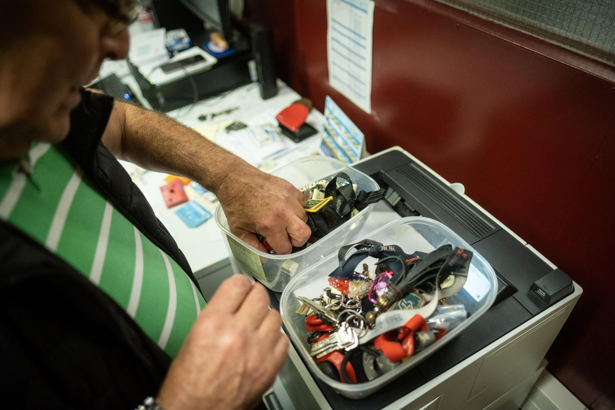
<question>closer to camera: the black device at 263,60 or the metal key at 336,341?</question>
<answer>the metal key</answer>
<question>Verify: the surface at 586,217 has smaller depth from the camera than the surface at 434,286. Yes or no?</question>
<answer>no</answer>
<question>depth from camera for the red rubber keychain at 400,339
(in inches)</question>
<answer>about 18.9 inches</answer>
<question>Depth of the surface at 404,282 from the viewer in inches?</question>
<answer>about 19.5 inches</answer>
